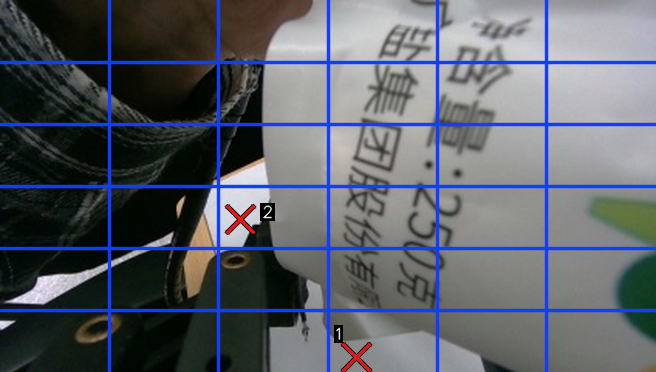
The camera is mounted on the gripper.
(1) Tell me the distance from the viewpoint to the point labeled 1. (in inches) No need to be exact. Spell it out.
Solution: Seven inches
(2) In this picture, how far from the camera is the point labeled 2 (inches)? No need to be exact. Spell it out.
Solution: Twelve inches
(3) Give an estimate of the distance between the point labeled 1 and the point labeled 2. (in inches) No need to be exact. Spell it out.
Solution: Seven inches
